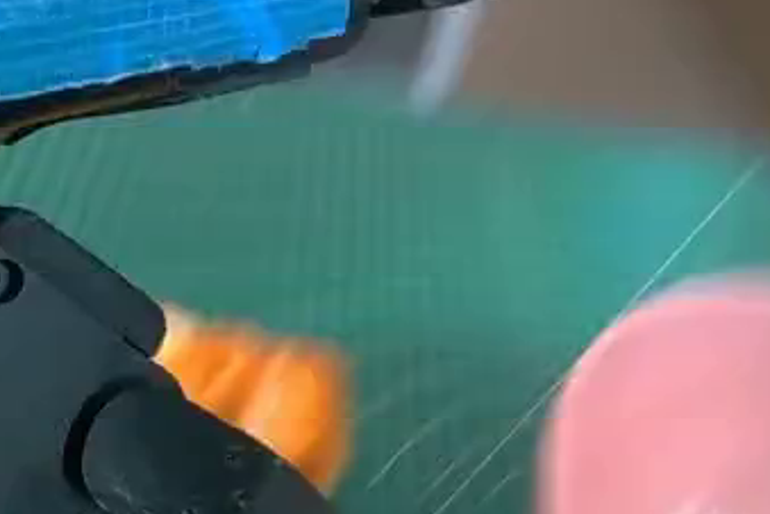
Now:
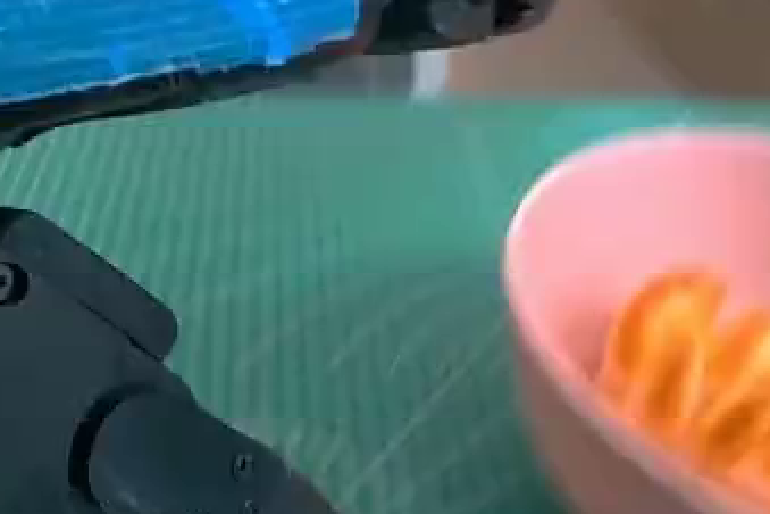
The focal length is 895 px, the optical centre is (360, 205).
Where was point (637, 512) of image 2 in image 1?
out of view
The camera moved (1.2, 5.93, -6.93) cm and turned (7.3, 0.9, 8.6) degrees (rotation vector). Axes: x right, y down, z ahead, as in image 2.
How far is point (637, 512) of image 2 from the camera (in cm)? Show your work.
In image 1: out of view, so can't triangulate
Depth ≈ 21.1 cm
